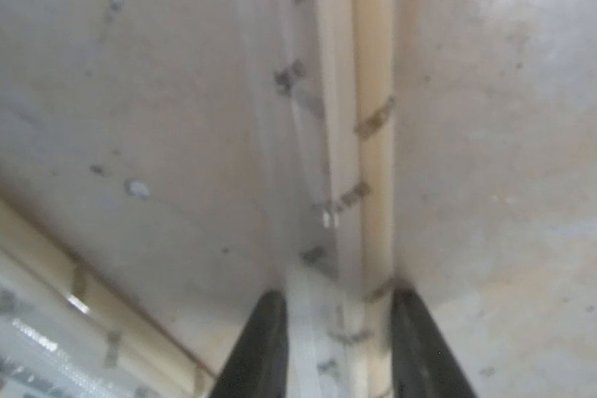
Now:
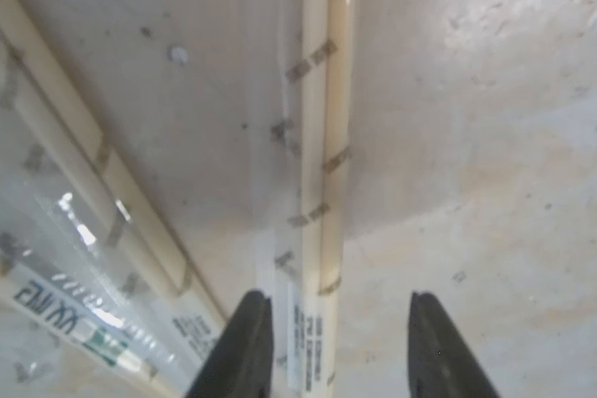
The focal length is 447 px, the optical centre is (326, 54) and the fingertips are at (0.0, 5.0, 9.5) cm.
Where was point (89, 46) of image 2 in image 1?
[38, 186]
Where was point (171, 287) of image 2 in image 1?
[184, 394]
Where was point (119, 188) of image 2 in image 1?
[105, 314]
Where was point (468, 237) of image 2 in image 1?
[495, 338]
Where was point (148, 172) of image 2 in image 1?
[130, 294]
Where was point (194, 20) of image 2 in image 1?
[148, 155]
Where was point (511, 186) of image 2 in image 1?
[544, 292]
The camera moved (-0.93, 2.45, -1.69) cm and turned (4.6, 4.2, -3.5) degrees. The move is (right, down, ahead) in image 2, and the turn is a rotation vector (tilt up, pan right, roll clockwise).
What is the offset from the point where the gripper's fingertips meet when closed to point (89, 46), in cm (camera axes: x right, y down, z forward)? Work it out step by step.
In image 1: (38, 186)
Lens distortion: small
Corrected for the turn = (38, 186) rotated by (-4.6, -4.2, 3.5) degrees = (-29, 214)
Disparity in y = 214 - 46 = 168 px
Pixels from centre = 214 - 54 = 160 px
Depth = (focal length * move down - pixels from centre * move ahead) / disparity = (447 * 2.45 - 160 * (-1.69)) / 168 = (1095.15 - (-270.4)) / 168 = 1365.55 / 168 = 8.1 cm
Right of the camera = (x - centre x) * depth / focal length = (89 - 326) * 8.1 / 447 = -4.3 cm
Down from the camera = (y - centre y) * depth / focal length = (46 - 54) * 8.1 / 447 = -0.1 cm
From the fingertips = (right, down, depth) - fingertips = (-4.3, -0.1, 8.1) - (0.0, 5.0, 9.5) = (-4.3, -5.1, -1.4) cm
If I closed now, would that point be between the fingertips? no
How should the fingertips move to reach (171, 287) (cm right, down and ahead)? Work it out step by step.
In image 1: (184, 394)
Lens distortion: small
Corrected for the turn = (184, 394) rotated by (-4.6, -4.2, 3.5) degrees = (112, 454)
Disparity in y = 454 - 287 = 167 px
Pixels from centre = 454 - 54 = 400 px
Depth = (focal length * move down - pixels from centre * move ahead) / disparity = (447 * 2.45 - 400 * (-1.69)) / 167 = (1095.15 - (-676)) / 167 = 1771.15 / 167 = 10.6 cm
Right of the camera ~ -3.7 cm
Down from the camera ~ 5.2 cm
From the fingertips = (right, down, depth) - fingertips = (-3.7, 5.2, 10.6) - (0.0, 5.0, 9.5) = (-3.7, 0.2, 1.1) cm
If I closed now, would that point be between the fingertips? maybe
